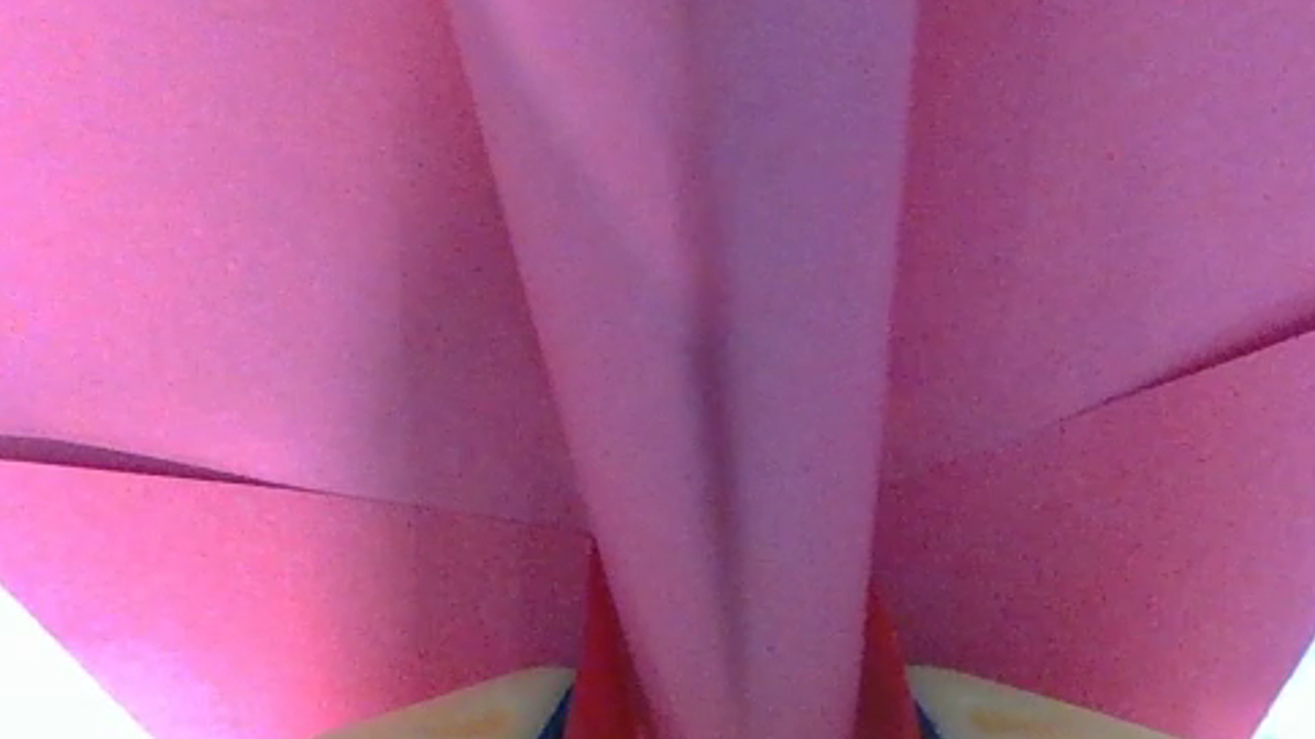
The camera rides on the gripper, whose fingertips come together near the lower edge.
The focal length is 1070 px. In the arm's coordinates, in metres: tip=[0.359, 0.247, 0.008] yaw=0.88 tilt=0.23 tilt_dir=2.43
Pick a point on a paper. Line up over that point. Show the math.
Paper: at (1147, 63)
Spot straight below the gripper: (731, 715)
Gap right in the picture ≈ 0.031 m
Gap up in the picture ≈ 0.055 m
Picture right, in the arm's axes = (cos(yaw), sin(yaw)) = (cos(0.88), sin(0.88)) = (0.637, 0.771)
Picture up, in the arm's axes = (-sin(yaw), cos(yaw)) = (-0.771, 0.637)
Move = gap right × picture right + gap up × picture up = 0.031 × (0.637, 0.771) + 0.055 × (-0.771, 0.637) = (-0.023, 0.059) m
Target = tip + move = (0.359, 0.247) + (-0.023, 0.059) = (0.336, 0.306) m
Length of the move = √((-0.023)² + 0.059²) = 0.063 m
Already lined up (within 0.02 m)? 0.063 ≥ 0.02, so no
